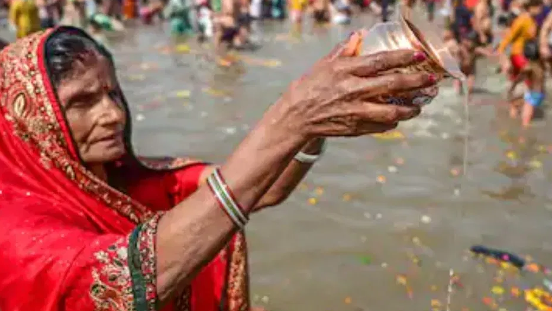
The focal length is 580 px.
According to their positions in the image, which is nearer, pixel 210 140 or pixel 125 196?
pixel 125 196

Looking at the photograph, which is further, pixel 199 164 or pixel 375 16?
pixel 375 16

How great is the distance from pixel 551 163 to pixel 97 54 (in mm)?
6407

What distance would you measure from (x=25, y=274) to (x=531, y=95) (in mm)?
8174

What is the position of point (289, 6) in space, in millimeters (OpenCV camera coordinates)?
(572, -6257, 24221)

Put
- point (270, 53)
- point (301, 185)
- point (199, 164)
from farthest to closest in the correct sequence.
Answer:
point (270, 53), point (301, 185), point (199, 164)

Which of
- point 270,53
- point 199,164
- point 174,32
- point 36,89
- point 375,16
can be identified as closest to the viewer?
point 36,89

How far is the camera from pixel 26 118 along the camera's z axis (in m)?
1.73

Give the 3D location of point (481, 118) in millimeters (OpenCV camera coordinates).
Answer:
(3124, -558, 8795)

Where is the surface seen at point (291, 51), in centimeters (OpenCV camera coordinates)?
(40, -270, 1491)

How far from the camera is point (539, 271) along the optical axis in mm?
4545

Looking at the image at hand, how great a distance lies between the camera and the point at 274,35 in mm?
17678

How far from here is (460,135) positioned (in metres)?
7.96

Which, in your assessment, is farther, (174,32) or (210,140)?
(174,32)

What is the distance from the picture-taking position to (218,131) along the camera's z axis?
8.03 meters

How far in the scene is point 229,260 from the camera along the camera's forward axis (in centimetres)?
217

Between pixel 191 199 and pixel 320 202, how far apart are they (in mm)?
4515

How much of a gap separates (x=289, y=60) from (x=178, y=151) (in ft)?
22.4

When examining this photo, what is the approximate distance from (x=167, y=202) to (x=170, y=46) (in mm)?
13994

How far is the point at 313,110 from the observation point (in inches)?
49.3

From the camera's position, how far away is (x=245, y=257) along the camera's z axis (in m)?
2.20

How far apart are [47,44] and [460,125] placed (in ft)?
24.5

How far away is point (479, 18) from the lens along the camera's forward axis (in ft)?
44.3
